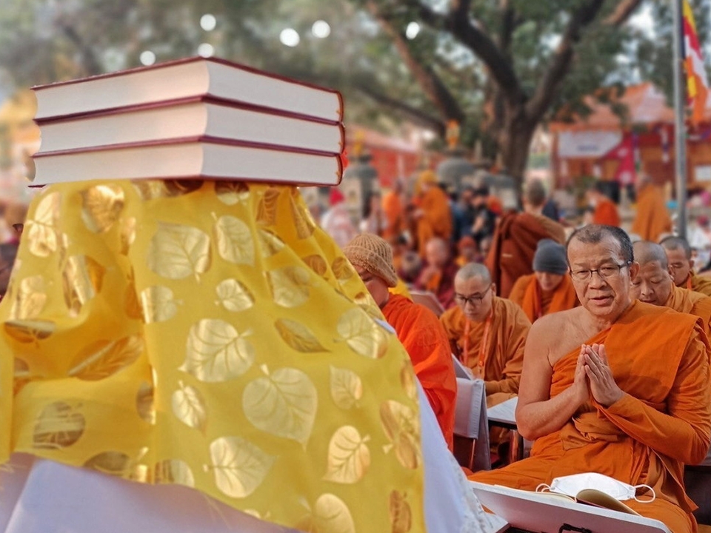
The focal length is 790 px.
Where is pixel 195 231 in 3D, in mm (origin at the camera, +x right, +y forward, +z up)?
(-245, 1221, 54)

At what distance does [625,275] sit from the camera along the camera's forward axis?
2345 millimetres

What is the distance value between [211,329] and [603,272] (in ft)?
4.92

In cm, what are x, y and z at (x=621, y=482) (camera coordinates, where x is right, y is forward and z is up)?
(74, 216, -60)

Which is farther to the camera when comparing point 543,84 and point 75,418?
point 543,84

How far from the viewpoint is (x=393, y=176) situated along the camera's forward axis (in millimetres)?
22709

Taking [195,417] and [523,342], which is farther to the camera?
[523,342]

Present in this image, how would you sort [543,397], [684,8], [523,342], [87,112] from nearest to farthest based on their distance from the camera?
[87,112], [543,397], [523,342], [684,8]

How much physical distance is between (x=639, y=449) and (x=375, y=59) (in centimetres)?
1938

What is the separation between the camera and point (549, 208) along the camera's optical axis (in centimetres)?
844

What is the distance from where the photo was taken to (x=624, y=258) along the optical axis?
7.74 feet

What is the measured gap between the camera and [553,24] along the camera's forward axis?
14779 mm

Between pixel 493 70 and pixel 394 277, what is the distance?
12.3m

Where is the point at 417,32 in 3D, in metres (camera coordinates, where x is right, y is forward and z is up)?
(1.17, 14.94, 4.44)

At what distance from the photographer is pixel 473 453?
2.98 meters

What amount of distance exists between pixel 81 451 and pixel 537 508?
3.84ft

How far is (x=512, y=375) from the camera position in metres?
4.08

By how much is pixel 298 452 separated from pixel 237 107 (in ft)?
1.78

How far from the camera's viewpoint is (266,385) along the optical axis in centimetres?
117

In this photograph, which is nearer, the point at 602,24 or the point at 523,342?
the point at 523,342

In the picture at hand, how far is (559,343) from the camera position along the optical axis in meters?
2.45

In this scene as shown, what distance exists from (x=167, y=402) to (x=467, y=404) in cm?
196

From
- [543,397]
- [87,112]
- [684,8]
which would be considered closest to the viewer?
[87,112]
